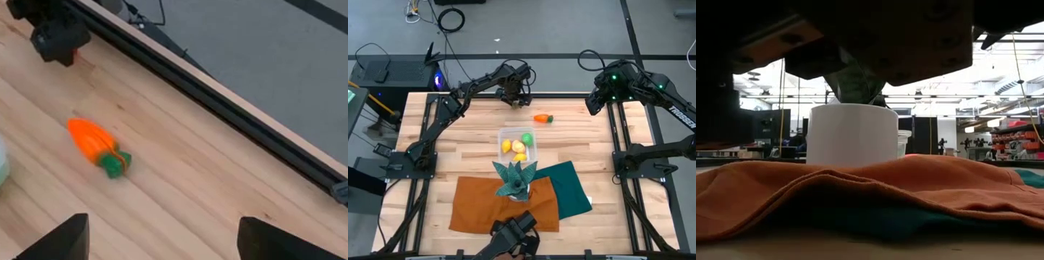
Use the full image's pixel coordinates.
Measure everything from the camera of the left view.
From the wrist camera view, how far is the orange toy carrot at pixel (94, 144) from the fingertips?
30.8 centimetres
